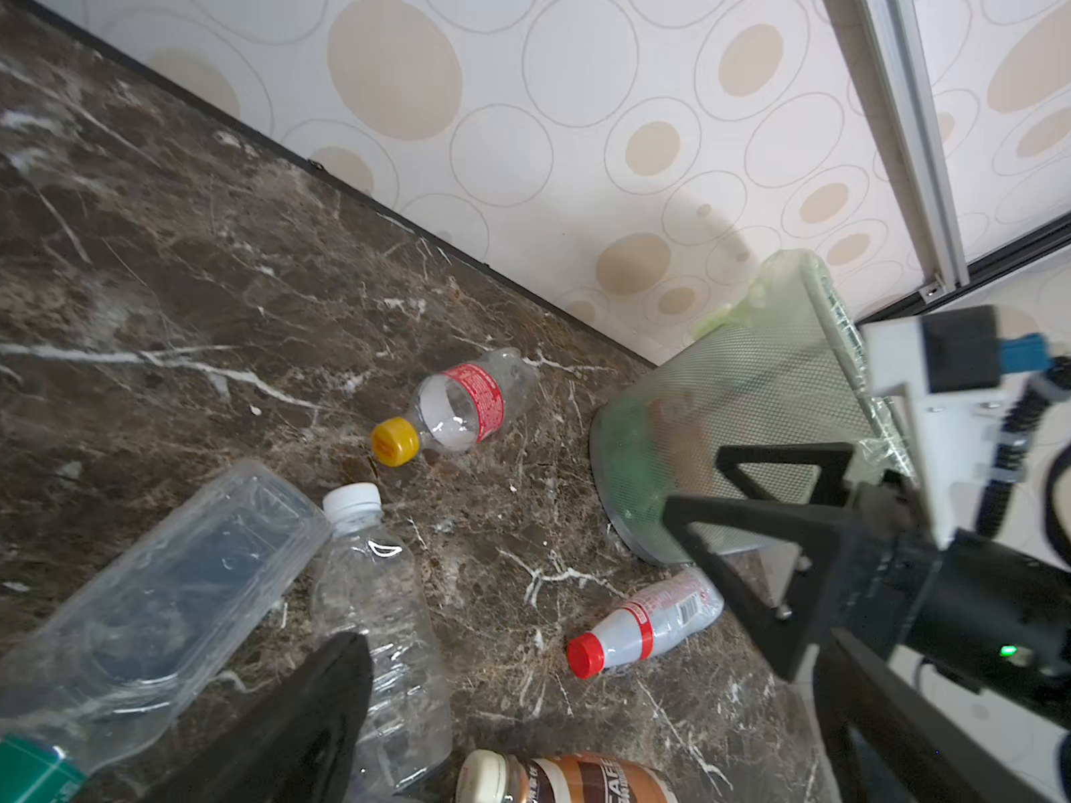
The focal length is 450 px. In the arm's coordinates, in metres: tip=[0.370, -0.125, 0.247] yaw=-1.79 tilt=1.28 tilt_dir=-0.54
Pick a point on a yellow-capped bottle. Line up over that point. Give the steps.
Yellow-capped bottle: pixel (476, 397)
Spot straight below the gripper: (229, 736)
Error right in the image ≈ 0.063 m
Error up in the image ≈ 0.201 m
Image right, in the arm's axes = (cos(yaw), sin(yaw)) = (cos(-1.79), sin(-1.79)) = (-0.217, -0.976)
Image up, in the arm's axes = (-sin(yaw), cos(yaw)) = (0.976, -0.217)
Move = error right × image right + error up × image up = 0.063 × (-0.217, -0.976) + 0.201 × (0.976, -0.217) = (0.183, -0.105) m
New position = tip + move = (0.370, -0.125) + (0.183, -0.105) = (0.553, -0.230) m
Distance to move = √(0.183² + (-0.105)²) = 0.211 m
Already lined up (within 0.02 m)? 0.211 ≥ 0.02, so no
